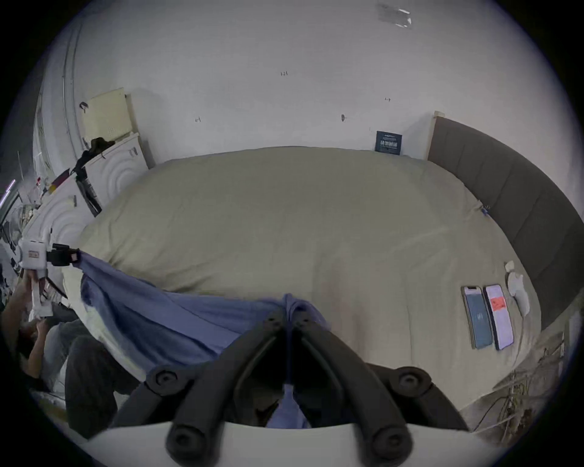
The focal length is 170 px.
Tell me the distance from the viewpoint to the spot at (352,136). Use m. Digits only. 0.960
depth from camera for the spot at (282,145)
Use m. Digits only. 1.064
quick q: the spot at (214,253) under 0.25 metres from the cam? True or false? false
What is the direct line distance between the spot at (415,269) and the spot at (154,270) (m)? Digits only. 0.583
